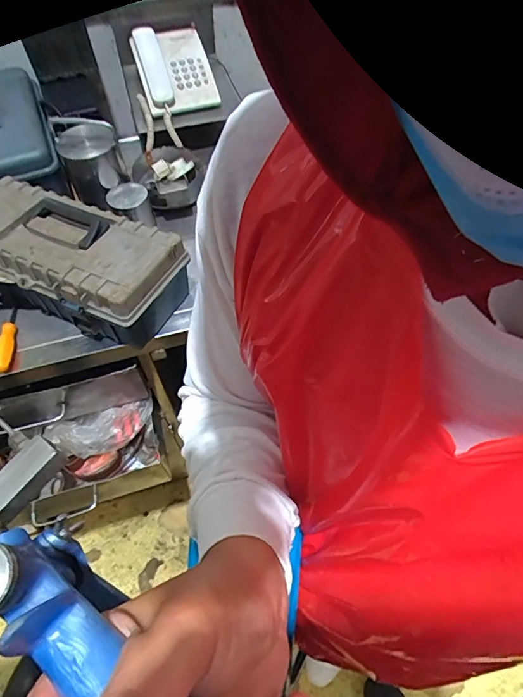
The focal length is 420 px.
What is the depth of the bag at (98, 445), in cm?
82.4
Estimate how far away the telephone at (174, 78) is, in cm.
88.1
